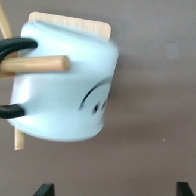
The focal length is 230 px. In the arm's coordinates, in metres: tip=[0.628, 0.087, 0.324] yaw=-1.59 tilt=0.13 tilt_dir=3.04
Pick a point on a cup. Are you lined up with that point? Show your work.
Cup: pixel (64, 92)
Where the gripper would land: (127, 98)
Offset right in the image ≈ -0.041 m
Offset up in the image ≈ 0.067 m
Image right, in the arm's axes = (cos(yaw), sin(yaw)) = (cos(-1.59), sin(-1.59)) = (-0.019, -1.000)
Image up, in the arm's axes = (-sin(yaw), cos(yaw)) = (1.000, -0.019)
Move = offset right × image right + offset up × image up = -0.041 × (-0.019, -1.000) + 0.067 × (1.000, -0.019) = (0.068, 0.040) m
Goal = tip + move = (0.628, 0.087) + (0.068, 0.040) = (0.696, 0.127) m
Distance to move = √(0.068² + 0.040²) = 0.079 m
Lined up (within 0.02 m)? 0.079 ≥ 0.02, so no
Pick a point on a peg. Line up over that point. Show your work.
Peg: pixel (40, 64)
Where the gripper would land: (127, 98)
Offset right in the image ≈ -0.046 m
Offset up in the image ≈ 0.090 m
Image right, in the arm's axes = (cos(yaw), sin(yaw)) = (cos(-1.59), sin(-1.59)) = (-0.019, -1.000)
Image up, in the arm's axes = (-sin(yaw), cos(yaw)) = (1.000, -0.019)
Move = offset right × image right + offset up × image up = -0.046 × (-0.019, -1.000) + 0.090 × (1.000, -0.019) = (0.091, 0.044) m
Goal = tip + move = (0.628, 0.087) + (0.091, 0.044) = (0.719, 0.131) m
Distance to move = √(0.091² + 0.044²) = 0.101 m
Already lined up (within 0.02 m)? 0.101 ≥ 0.02, so no
